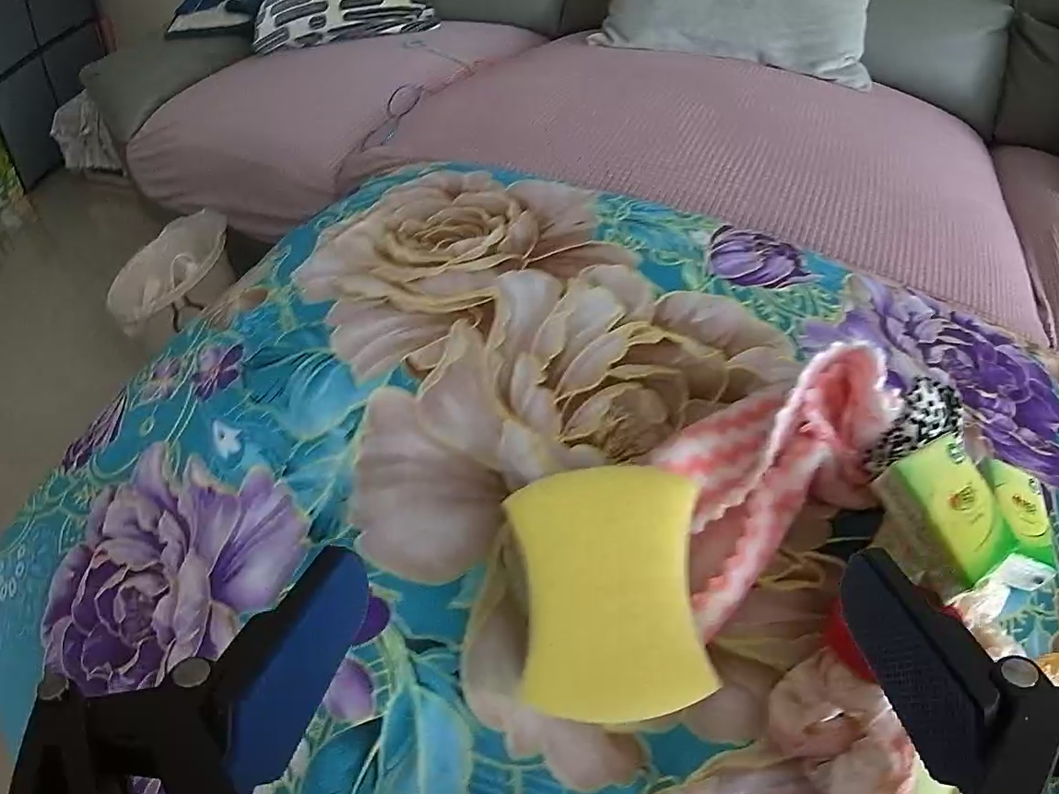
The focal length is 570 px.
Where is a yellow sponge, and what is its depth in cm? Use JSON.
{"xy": [615, 649], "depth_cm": 19.5}
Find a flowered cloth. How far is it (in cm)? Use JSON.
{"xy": [456, 337], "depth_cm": 32.7}
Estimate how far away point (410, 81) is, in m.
0.69
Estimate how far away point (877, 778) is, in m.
0.14
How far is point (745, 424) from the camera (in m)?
0.27
